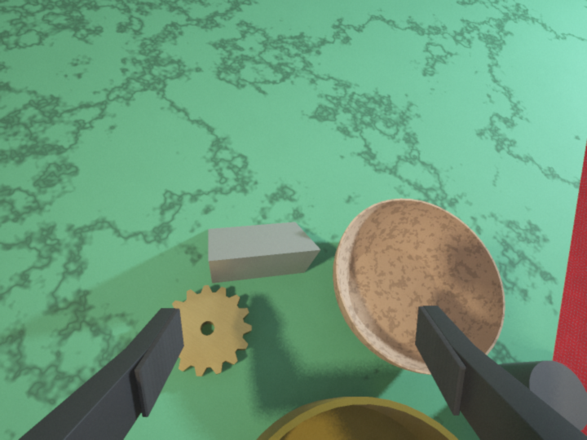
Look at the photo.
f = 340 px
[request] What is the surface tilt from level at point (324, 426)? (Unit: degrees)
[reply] Around 0°
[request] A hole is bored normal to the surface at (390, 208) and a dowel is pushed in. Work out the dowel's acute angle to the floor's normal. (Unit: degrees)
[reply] Around 80°
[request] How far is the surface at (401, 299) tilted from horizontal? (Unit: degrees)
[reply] Around 0°
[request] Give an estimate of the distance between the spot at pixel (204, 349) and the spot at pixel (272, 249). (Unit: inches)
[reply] Around 2.6 in
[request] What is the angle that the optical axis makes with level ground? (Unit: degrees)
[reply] Around 63°
